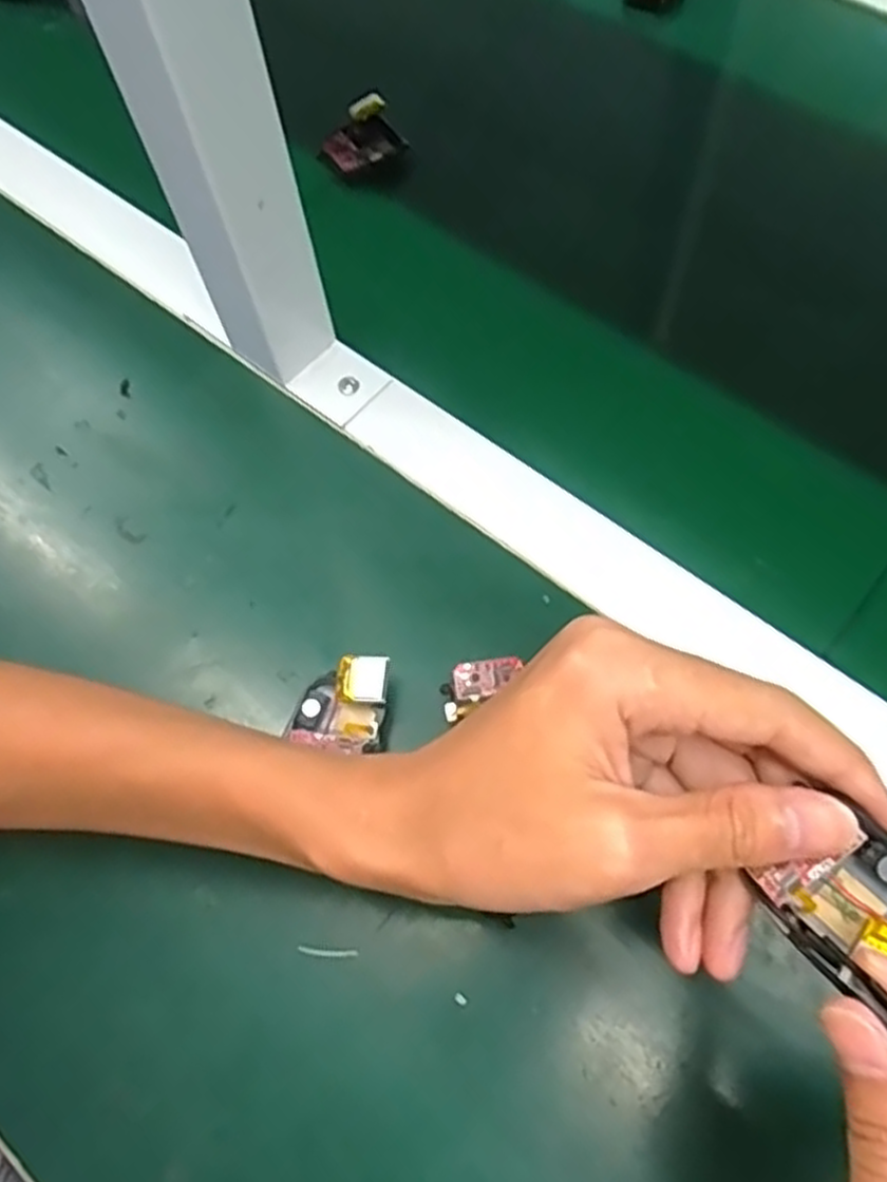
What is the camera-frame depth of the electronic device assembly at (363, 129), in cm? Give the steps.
Opposite edges: (320, 156), (388, 121)
Actual size across the line of sight ≈ 4.5 cm
Size in the image = √((388 − 320)² + (156 − 121)²) = 76 px
Focal length ≈ 820 px
Depth = focal length × actual size ÷ size in the image = 820 × 4.5 ÷ 76 = 48.6 cm
